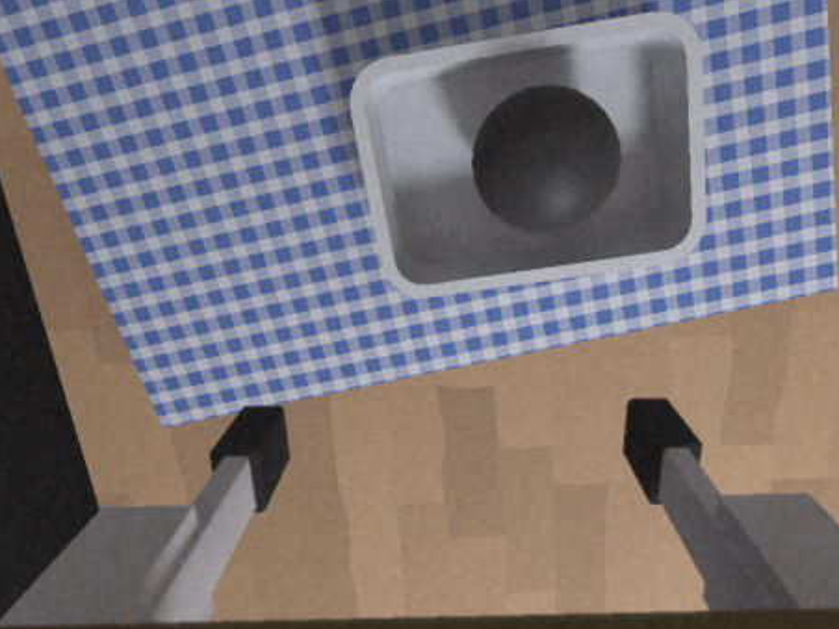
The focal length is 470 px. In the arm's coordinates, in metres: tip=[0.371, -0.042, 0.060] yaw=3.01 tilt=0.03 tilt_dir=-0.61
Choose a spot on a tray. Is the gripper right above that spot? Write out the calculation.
Tray: pixel (451, 114)
Where the gripper would land: (460, 288)
Gap right in the picture ≈ -0.003 m
Gap up in the picture ≈ 0.079 m
Picture right, in the arm's axes = (cos(yaw), sin(yaw)) = (cos(3.01), sin(3.01)) = (-0.991, 0.131)
Picture up, in the arm's axes = (-sin(yaw), cos(yaw)) = (-0.131, -0.991)
Move = gap right × picture right + gap up × picture up = -0.003 × (-0.991, 0.131) + 0.079 × (-0.131, -0.991) = (-0.007, -0.079) m
New position = tip + move = (0.371, -0.042) + (-0.007, -0.079) = (0.364, -0.121) m
Length of the move = √((-0.007)² + (-0.079)²) = 0.079 m
Lined up (within 0.02 m)? 0.079 ≥ 0.02, so no
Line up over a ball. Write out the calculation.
Ball: pixel (546, 158)
Where the gripper would land: (460, 288)
Gap right in the picture ≈ 0.033 m
Gap up in the picture ≈ 0.061 m
Picture right, in the arm's axes = (cos(yaw), sin(yaw)) = (cos(3.01), sin(3.01)) = (-0.991, 0.131)
Picture up, in the arm's axes = (-sin(yaw), cos(yaw)) = (-0.131, -0.991)
Move = gap right × picture right + gap up × picture up = 0.033 × (-0.991, 0.131) + 0.061 × (-0.131, -0.991) = (-0.041, -0.056) m
New position = tip + move = (0.371, -0.042) + (-0.041, -0.056) = (0.330, -0.098) m
Length of the move = √((-0.041)² + (-0.056)²) = 0.069 m
Lined up before the move (within 0.02 m)? 0.069 ≥ 0.02, so no
